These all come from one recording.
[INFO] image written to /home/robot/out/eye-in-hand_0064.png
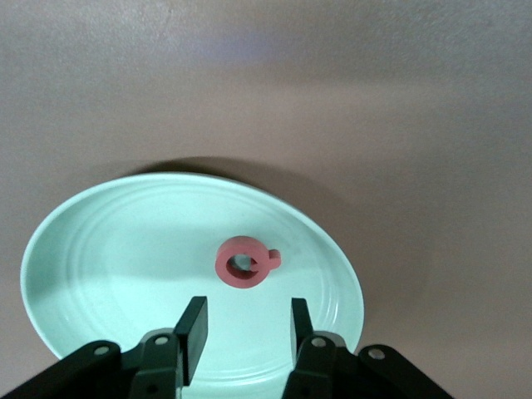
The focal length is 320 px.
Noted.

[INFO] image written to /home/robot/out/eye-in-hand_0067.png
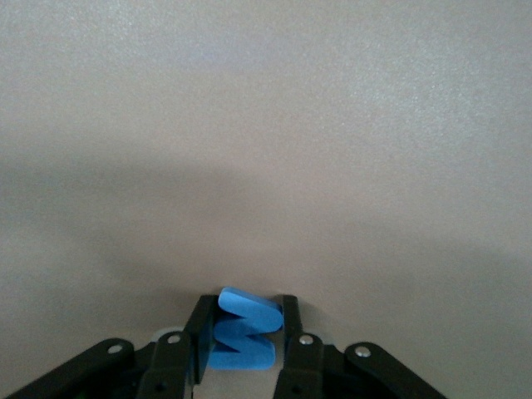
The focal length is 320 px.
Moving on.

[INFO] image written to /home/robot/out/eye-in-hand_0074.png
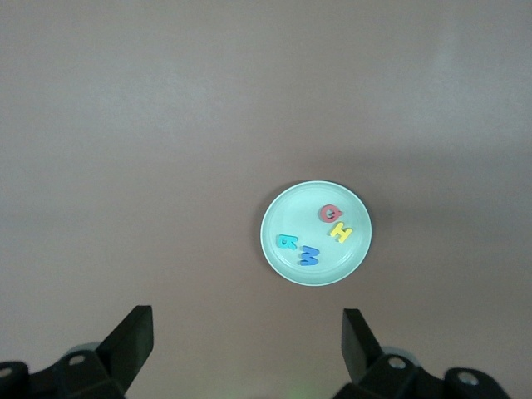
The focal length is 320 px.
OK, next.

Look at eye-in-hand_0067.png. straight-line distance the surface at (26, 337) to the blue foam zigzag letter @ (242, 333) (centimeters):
10.4
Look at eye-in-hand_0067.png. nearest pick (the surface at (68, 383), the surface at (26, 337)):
surface at (68, 383)
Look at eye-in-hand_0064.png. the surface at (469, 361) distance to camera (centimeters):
25.0
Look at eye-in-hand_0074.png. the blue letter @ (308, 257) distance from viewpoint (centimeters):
60.8
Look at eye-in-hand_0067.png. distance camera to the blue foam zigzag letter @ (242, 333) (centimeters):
13.9
